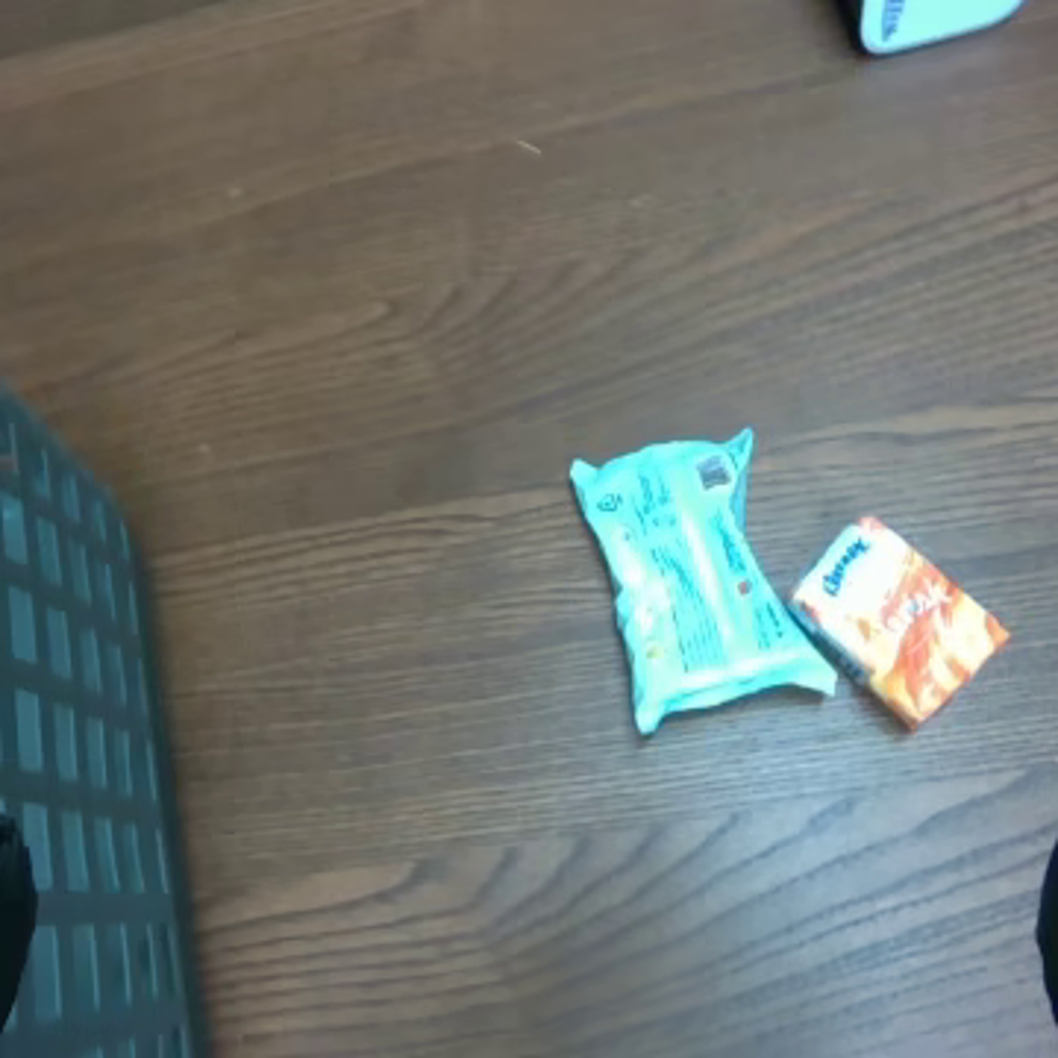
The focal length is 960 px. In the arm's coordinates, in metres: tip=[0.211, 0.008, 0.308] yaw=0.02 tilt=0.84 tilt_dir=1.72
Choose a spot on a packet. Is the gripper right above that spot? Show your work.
Packet: at (715, 642)
Where the gripper would land: (625, 894)
Error right in the image ≈ 0.042 m
Error up in the image ≈ 0.097 m
Image right, in the arm's axes = (cos(yaw), sin(yaw)) = (cos(0.02), sin(0.02)) = (1.000, 0.020)
Image up, in the arm's axes = (-sin(yaw), cos(yaw)) = (-0.020, 1.000)
Move = error right × image right + error up × image up = 0.042 × (1.000, 0.020) + 0.097 × (-0.020, 1.000) = (0.040, 0.098) m
Goal = tip + move = (0.211, 0.008) + (0.040, 0.098) = (0.251, 0.106) m
Length of the move = √(0.040² + 0.098²) = 0.106 m
Lined up (within 0.02 m)? 0.106 ≥ 0.02, so no
